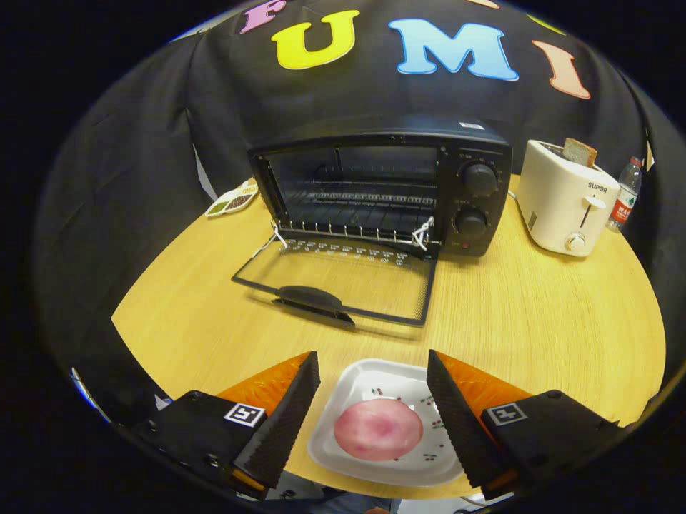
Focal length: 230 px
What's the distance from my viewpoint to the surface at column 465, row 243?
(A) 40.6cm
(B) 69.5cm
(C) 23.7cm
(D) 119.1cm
(C) 23.7cm
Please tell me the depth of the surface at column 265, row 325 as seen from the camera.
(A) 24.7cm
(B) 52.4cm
(A) 24.7cm
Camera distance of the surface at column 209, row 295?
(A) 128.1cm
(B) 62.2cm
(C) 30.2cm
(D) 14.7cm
(C) 30.2cm
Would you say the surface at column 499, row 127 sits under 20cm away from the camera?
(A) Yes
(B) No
(B) No
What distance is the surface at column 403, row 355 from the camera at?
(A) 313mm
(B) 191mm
(B) 191mm
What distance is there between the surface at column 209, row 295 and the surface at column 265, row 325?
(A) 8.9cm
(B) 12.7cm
(B) 12.7cm
